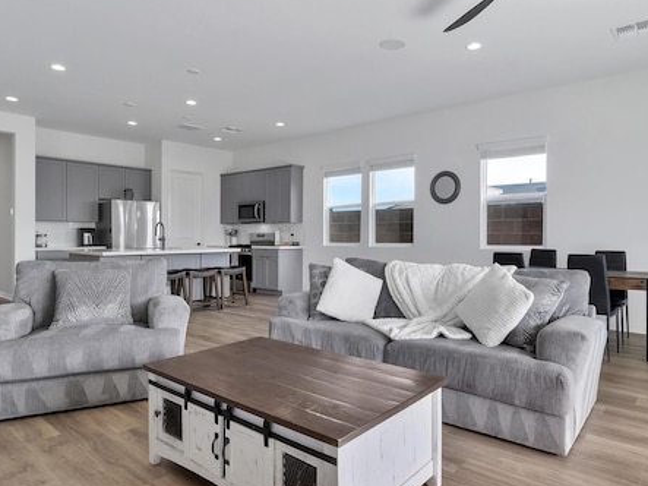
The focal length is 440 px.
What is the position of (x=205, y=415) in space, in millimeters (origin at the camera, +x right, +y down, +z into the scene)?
(-477, 693, 1780)

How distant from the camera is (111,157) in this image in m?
7.95

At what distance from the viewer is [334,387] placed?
1.75 metres

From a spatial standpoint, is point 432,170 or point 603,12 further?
point 432,170

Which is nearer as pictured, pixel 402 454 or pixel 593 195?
pixel 402 454

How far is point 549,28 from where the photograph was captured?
3.52m

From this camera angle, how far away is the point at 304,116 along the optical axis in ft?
20.5

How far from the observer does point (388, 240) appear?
21.7 feet

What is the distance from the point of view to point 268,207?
7810mm

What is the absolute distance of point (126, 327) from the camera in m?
2.82

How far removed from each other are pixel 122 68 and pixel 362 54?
241 cm

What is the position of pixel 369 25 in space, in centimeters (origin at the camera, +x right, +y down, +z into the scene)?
(37, -175, 351)

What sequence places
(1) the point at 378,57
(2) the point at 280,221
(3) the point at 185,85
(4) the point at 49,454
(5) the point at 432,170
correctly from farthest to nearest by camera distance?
(2) the point at 280,221
(5) the point at 432,170
(3) the point at 185,85
(1) the point at 378,57
(4) the point at 49,454

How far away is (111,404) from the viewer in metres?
2.72

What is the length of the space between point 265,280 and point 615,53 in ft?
18.9

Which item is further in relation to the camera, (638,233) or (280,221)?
(280,221)

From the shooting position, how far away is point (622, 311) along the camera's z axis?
446 cm

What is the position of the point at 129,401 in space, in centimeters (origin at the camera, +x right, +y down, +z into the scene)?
(-121, 99, 277)

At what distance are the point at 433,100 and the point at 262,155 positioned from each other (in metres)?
3.83

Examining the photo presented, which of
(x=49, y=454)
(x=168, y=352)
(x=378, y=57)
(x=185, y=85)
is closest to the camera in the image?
(x=49, y=454)

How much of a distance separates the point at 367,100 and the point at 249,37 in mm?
2062

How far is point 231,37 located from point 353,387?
3.21 meters

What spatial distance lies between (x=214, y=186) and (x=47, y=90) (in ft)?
12.2
